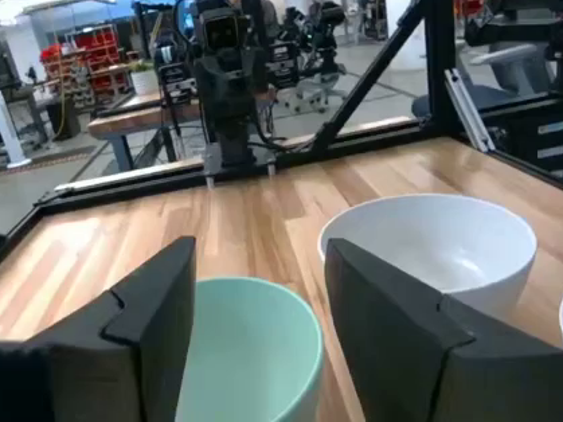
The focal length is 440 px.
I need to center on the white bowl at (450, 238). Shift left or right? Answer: right
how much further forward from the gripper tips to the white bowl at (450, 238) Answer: 23.8 cm
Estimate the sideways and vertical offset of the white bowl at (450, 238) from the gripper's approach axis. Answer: right by 18.0 cm, down by 11.6 cm
